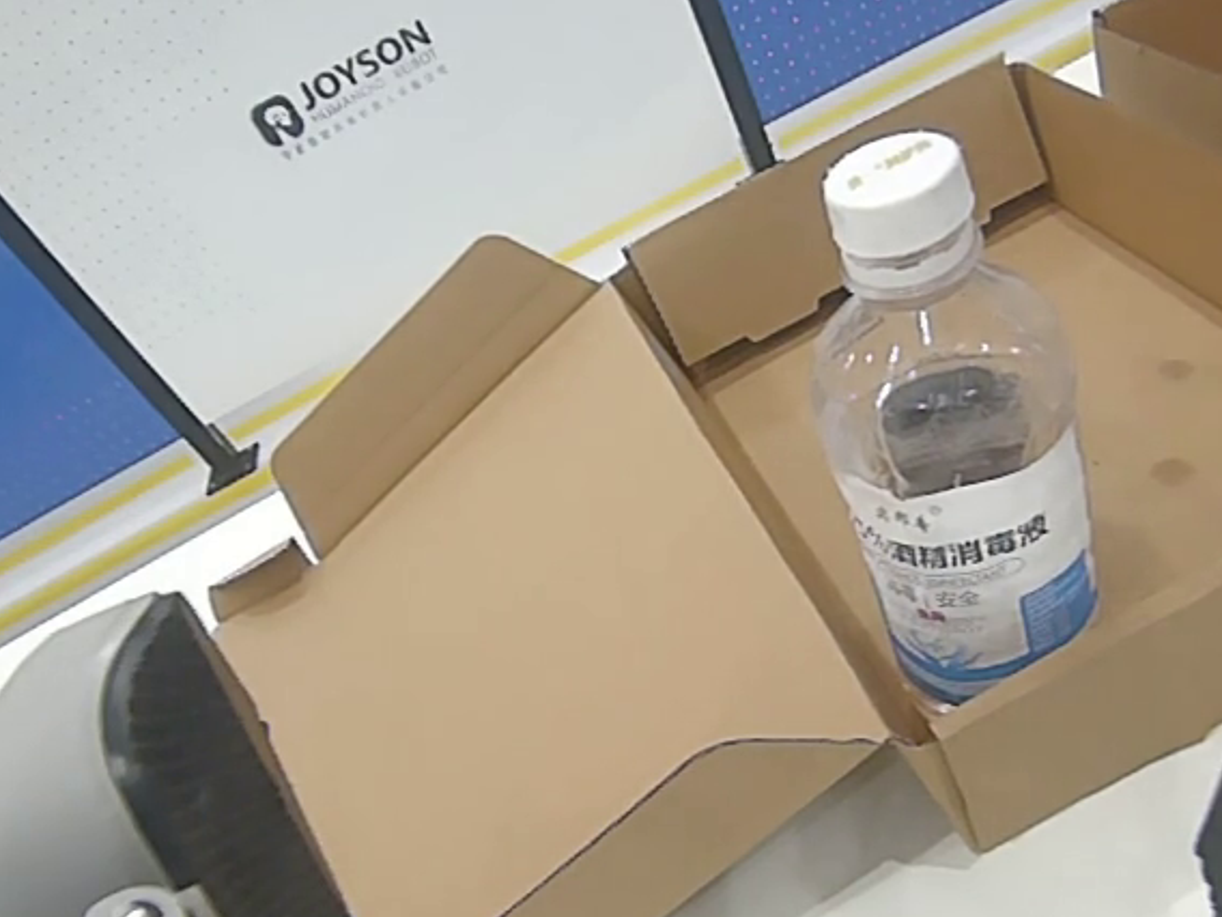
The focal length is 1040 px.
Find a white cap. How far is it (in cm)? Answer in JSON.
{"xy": [900, 199], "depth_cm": 21.0}
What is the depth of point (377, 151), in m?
2.22
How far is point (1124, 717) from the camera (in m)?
0.29
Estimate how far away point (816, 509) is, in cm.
42.6
